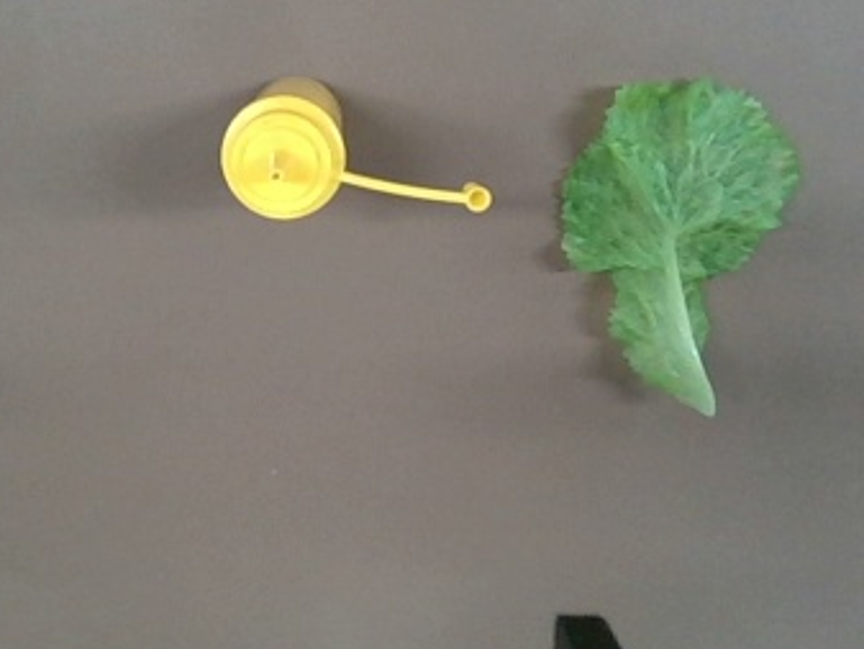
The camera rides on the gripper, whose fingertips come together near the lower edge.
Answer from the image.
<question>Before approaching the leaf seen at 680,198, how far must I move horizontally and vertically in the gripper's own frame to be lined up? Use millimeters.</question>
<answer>right: 188 mm; up: 59 mm</answer>
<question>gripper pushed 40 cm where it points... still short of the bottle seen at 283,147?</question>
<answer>no</answer>
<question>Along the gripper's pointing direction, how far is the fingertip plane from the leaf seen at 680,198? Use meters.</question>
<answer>~0.346 m</answer>
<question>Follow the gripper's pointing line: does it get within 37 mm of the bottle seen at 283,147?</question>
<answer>no</answer>
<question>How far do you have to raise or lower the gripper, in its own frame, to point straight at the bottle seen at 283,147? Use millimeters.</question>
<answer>up: 83 mm</answer>
